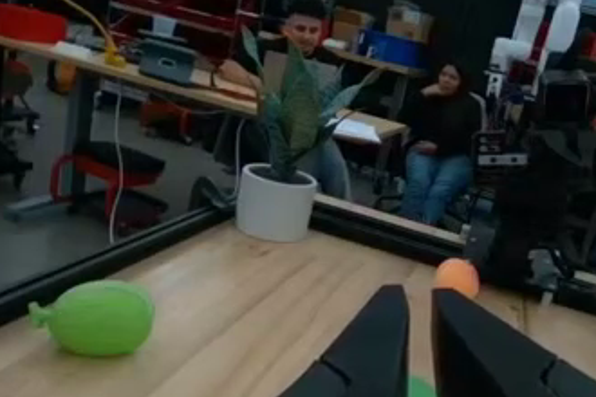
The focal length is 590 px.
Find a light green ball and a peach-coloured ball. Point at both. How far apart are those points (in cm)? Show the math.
Light green ball: at (98, 320), depth: about 40.8 cm
Peach-coloured ball: at (456, 269), depth: about 65.9 cm
Gap across the image: about 28.8 cm
Depth gap = 65.9 - 40.8 = 25.1 cm
Distance = sqrt(gap across the image^2 + depth gap^2) = sqrt(28.8^2 + 25.1^2) = 38.2 cm
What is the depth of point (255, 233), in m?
0.721
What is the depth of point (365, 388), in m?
0.067
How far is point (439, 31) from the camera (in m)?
4.507
